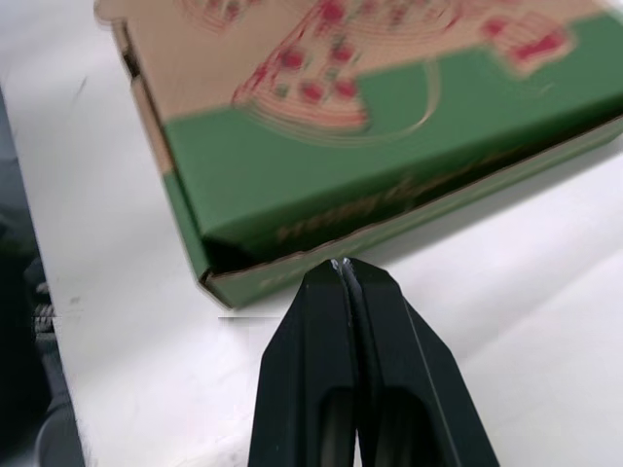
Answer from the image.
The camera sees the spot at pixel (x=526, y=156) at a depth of 166 millimeters.
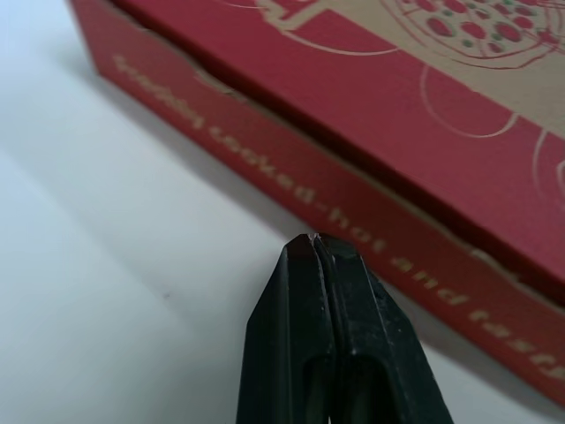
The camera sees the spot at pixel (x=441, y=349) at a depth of 99 millimeters.
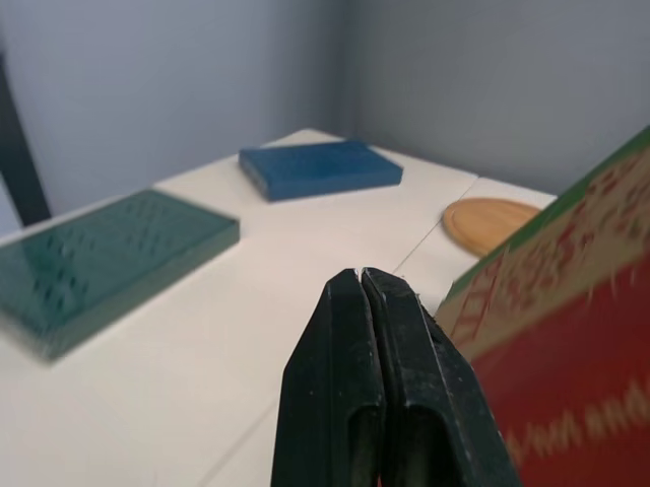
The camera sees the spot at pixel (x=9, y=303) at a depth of 331 millimeters.
